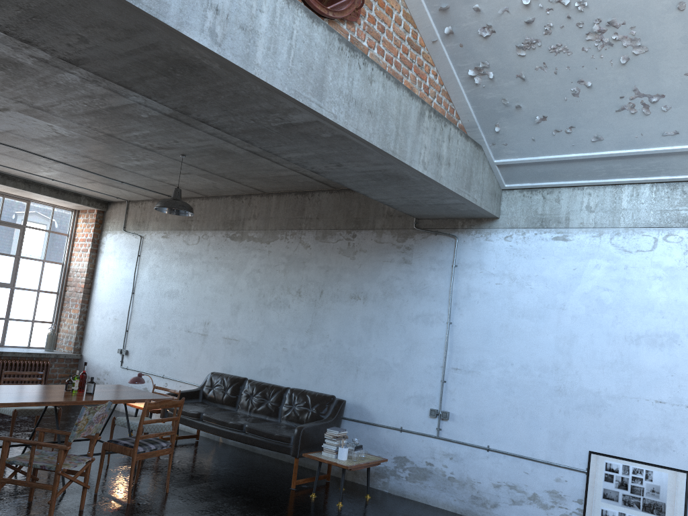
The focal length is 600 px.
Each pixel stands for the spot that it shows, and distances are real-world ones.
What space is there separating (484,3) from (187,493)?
222 inches

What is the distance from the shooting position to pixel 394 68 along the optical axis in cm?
528

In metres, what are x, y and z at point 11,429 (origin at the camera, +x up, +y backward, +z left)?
(-1.97, -6.84, 3.81)

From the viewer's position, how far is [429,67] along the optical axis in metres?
5.81

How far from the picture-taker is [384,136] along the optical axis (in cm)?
500

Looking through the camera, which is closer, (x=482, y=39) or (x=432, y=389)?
(x=482, y=39)

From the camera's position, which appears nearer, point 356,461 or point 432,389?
point 356,461

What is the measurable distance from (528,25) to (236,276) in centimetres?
591

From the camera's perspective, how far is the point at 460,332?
23.3ft

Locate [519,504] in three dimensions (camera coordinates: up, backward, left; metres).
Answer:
(-2.64, -6.38, -1.88)

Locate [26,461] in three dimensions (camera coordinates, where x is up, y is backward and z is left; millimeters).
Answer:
(-1758, -5153, 2746)

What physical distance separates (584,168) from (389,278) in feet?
8.98

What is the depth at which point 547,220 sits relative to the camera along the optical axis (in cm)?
671

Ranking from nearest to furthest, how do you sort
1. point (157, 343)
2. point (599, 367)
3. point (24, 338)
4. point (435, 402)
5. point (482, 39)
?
point (482, 39) → point (599, 367) → point (435, 402) → point (157, 343) → point (24, 338)

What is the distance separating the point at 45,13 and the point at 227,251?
6.57 m

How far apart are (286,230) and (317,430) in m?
3.14

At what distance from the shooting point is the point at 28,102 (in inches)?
249

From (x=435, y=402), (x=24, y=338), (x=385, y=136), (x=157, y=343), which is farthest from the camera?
(x=24, y=338)

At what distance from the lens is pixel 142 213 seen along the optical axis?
1127 centimetres

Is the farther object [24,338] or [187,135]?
[24,338]

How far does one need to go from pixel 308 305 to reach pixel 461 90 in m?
3.86

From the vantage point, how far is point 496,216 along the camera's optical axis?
6.98 metres

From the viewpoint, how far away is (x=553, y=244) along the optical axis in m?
6.63
